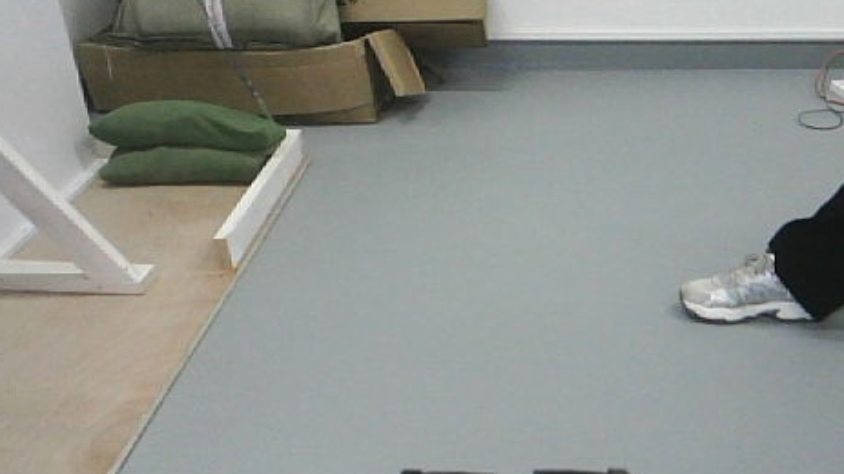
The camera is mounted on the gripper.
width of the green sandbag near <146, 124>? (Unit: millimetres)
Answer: 117 millimetres
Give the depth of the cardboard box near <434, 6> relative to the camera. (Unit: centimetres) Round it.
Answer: 287 centimetres
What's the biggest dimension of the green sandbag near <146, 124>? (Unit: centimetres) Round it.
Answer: 48 centimetres
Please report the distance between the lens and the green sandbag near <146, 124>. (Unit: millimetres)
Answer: 2335 millimetres
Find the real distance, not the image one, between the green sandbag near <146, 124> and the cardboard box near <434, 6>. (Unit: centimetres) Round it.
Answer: 100 centimetres
